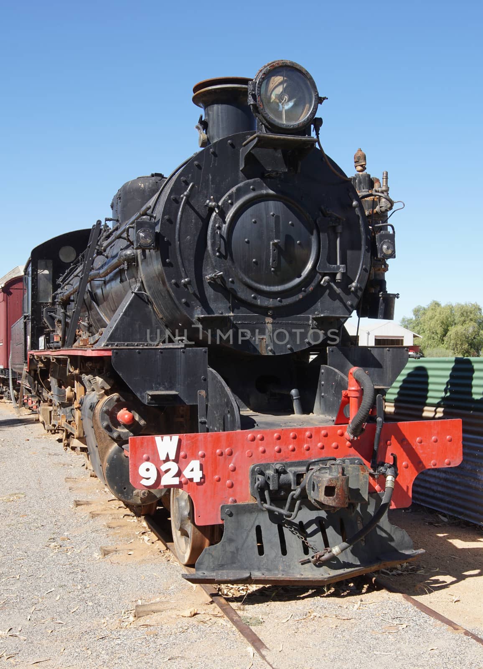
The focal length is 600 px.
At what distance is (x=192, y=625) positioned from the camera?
346 cm

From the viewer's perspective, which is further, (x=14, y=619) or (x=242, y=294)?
(x=242, y=294)

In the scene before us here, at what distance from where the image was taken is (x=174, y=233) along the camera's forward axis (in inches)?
174

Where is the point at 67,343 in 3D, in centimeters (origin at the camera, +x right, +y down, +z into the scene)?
(-218, 11, 753)

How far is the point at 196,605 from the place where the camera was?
3.76 metres

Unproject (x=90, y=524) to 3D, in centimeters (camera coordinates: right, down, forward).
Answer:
(-142, 179, 568)

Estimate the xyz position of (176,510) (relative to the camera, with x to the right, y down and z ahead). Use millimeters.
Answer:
(-482, 1307, 4469)

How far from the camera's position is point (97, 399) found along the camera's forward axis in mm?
4926

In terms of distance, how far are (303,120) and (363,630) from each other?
348 cm

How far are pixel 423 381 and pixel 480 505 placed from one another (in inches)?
63.0

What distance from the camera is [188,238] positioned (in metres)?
4.45

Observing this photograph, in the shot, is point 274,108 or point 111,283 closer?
point 274,108

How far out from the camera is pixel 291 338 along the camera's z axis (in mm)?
4680

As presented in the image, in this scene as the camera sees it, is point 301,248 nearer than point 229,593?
No

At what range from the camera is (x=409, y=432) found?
4234 mm

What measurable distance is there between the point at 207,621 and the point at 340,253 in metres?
2.86

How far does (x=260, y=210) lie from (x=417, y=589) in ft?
9.57

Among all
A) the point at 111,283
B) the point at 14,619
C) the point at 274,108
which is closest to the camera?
the point at 14,619

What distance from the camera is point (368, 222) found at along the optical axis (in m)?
5.06

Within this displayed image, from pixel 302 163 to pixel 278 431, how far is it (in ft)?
7.24

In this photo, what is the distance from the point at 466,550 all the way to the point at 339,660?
2386 mm

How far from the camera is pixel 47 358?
30.9 feet

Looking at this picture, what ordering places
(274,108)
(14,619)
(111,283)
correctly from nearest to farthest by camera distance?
(14,619)
(274,108)
(111,283)
